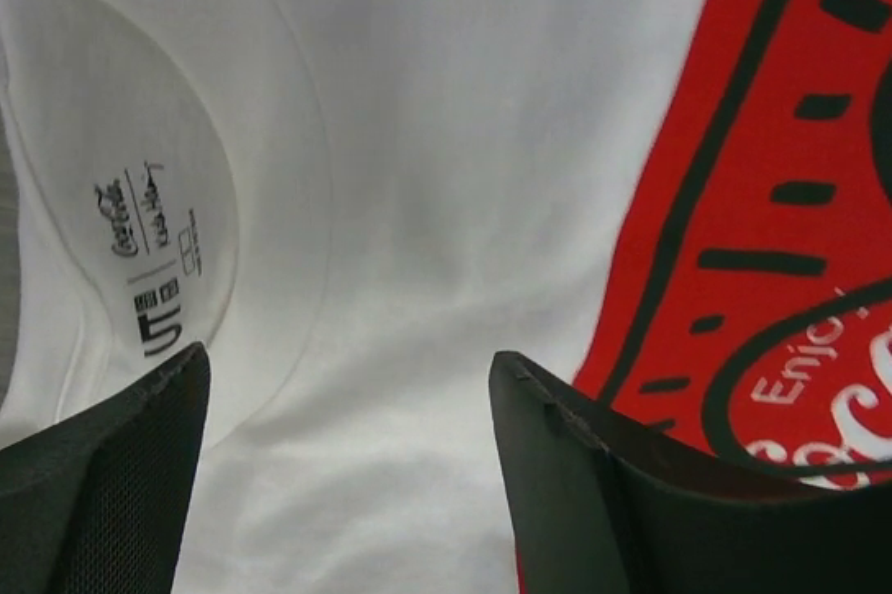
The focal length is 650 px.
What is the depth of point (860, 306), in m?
0.176
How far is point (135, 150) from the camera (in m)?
0.144
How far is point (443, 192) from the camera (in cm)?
15.5
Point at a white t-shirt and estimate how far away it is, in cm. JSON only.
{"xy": [332, 132], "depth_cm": 14.5}
